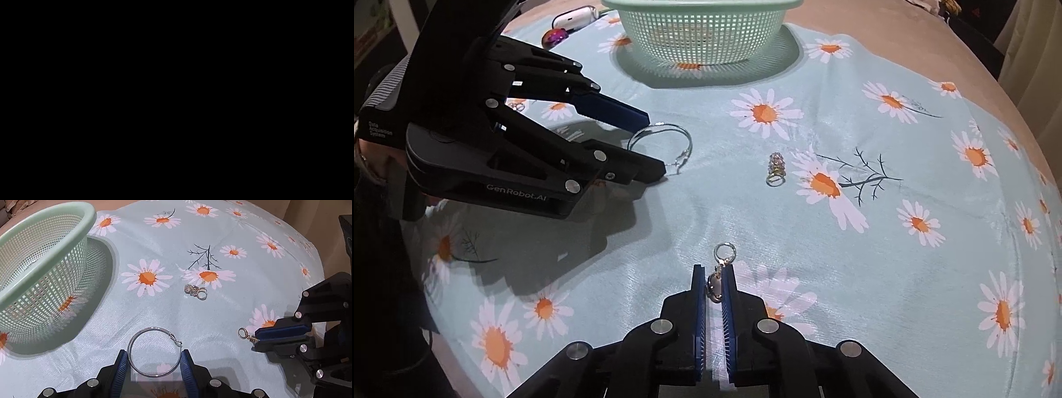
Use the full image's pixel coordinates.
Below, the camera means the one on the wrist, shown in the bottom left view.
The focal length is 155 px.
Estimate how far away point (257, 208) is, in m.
0.36
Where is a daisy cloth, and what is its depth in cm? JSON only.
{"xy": [178, 241], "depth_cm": 20.5}
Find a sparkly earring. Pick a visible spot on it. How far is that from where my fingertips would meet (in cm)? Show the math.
Where the fingertips would meet: pixel (152, 355), depth ≈ 13.1 cm
Sparkly earring: pixel (195, 291), depth ≈ 16.2 cm
Ahead = object depth - fingertip depth = 16.2 - 13.1 = 3.1 cm
Right of the fingertips ≈ 4.5 cm
Down from the fingertips ≈ -6.0 cm
Distance = √(ahead² + right² + down²) = √(3.1² + 4.5² + (-6.0)²) = 8.1 cm
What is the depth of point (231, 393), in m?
0.07
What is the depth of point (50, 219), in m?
0.17
